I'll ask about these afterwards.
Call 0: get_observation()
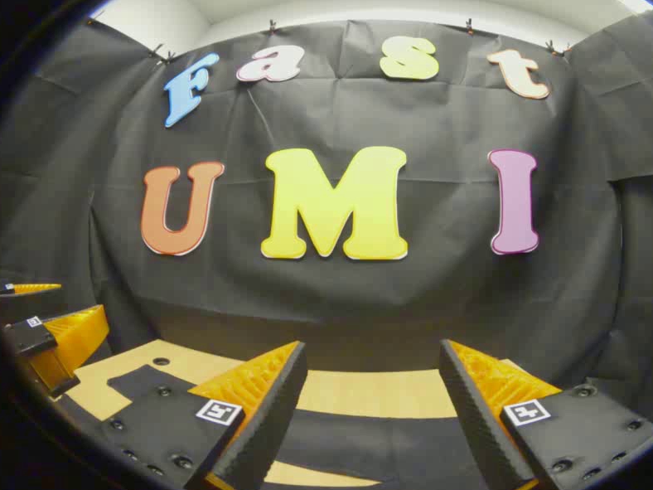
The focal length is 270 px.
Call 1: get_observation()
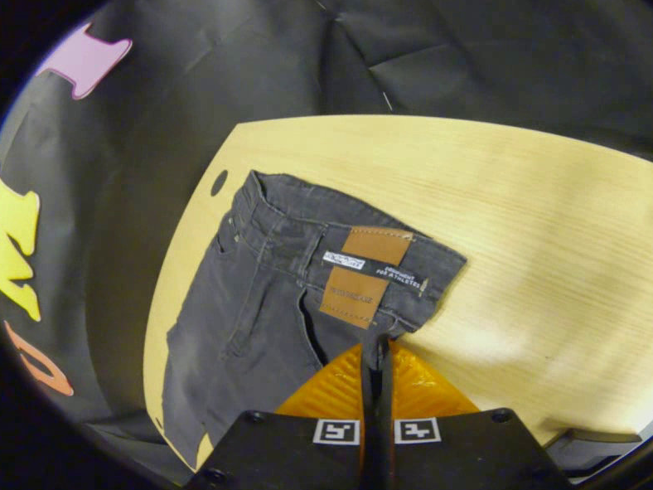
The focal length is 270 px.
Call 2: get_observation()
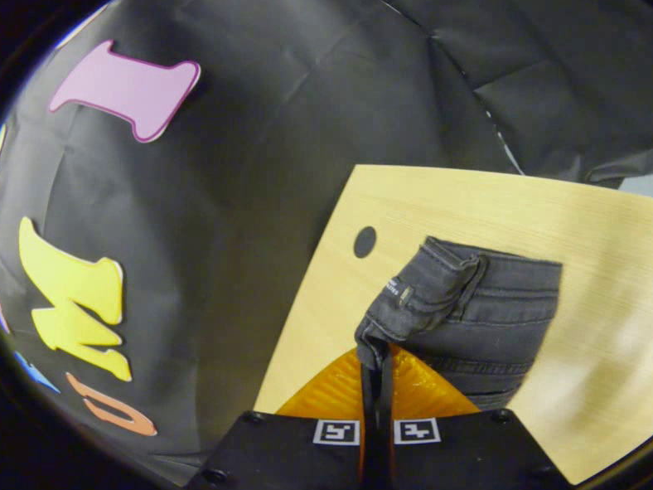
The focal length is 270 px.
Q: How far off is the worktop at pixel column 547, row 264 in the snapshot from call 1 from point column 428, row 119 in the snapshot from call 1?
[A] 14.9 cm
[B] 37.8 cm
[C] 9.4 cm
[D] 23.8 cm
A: A
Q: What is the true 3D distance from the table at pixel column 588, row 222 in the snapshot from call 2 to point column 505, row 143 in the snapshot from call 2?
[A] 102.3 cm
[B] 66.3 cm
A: B
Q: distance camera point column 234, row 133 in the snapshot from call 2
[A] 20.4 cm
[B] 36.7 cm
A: B
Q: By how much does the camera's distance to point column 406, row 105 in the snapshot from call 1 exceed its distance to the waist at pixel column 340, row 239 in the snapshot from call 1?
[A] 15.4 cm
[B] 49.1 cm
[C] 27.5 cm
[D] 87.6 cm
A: B
